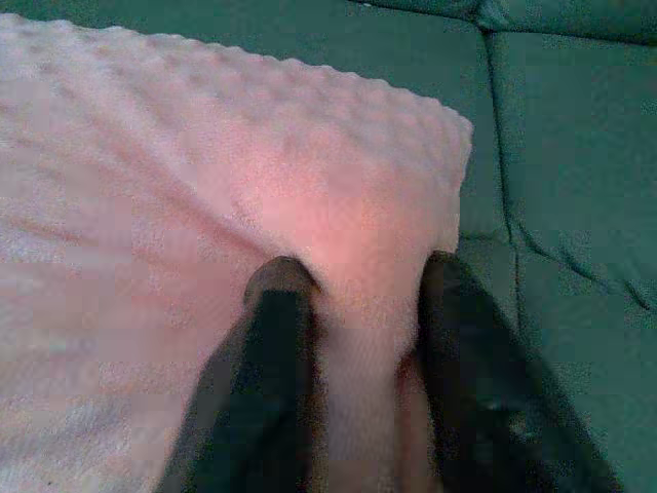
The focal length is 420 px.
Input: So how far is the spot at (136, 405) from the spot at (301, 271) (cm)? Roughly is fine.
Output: Approximately 4cm.
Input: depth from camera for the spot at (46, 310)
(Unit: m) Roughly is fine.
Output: About 0.09m from the camera.
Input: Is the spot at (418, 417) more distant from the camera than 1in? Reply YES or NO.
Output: YES
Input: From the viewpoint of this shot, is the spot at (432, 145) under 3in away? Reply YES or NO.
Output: NO
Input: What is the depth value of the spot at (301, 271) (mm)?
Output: Roughly 82mm from the viewpoint.
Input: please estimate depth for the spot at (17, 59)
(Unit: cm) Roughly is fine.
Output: About 14cm.
